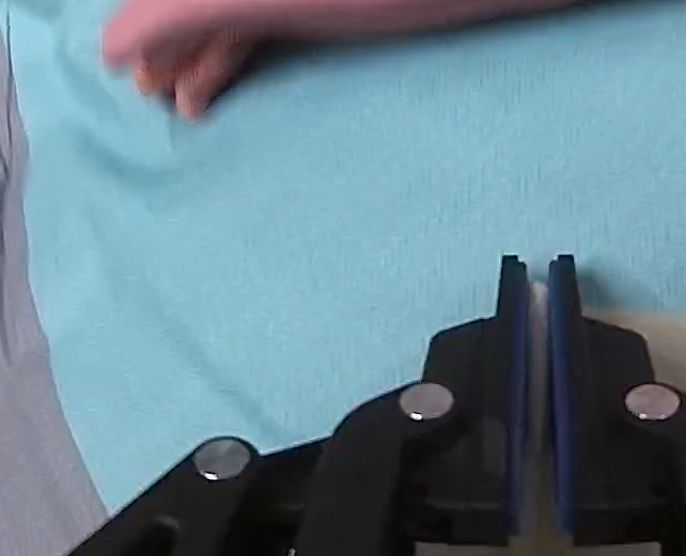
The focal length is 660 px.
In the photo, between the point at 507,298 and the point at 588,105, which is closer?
the point at 507,298

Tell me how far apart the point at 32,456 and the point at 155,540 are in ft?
0.442

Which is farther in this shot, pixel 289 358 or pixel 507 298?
pixel 289 358

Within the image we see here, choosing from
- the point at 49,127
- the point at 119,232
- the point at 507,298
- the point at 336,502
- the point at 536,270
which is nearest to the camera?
the point at 336,502

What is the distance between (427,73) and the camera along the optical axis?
16.1 centimetres

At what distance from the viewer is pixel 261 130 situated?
18.4cm

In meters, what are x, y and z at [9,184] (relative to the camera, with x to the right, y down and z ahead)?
(-0.154, -0.031, 0.269)

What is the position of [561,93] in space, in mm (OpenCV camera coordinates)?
(50, -43, 141)

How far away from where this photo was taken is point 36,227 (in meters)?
0.228

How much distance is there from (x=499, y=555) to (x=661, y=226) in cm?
7.5

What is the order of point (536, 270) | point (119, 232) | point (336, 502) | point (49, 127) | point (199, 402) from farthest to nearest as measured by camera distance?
point (49, 127)
point (119, 232)
point (199, 402)
point (536, 270)
point (336, 502)

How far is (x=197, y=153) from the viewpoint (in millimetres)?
195

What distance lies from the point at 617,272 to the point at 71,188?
0.597 ft

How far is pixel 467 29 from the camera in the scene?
0.160 metres

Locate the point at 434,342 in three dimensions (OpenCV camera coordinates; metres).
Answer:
(0.014, 0.010, 0.101)

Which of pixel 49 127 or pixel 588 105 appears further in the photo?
pixel 49 127

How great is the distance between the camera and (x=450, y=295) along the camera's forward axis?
0.138m

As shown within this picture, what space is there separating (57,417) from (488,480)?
0.487 ft

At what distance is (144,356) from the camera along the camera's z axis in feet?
0.555

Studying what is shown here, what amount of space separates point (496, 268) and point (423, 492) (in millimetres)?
70

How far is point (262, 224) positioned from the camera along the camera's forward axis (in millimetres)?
167

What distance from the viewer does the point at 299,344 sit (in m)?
0.150

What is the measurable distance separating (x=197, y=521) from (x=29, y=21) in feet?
1.068
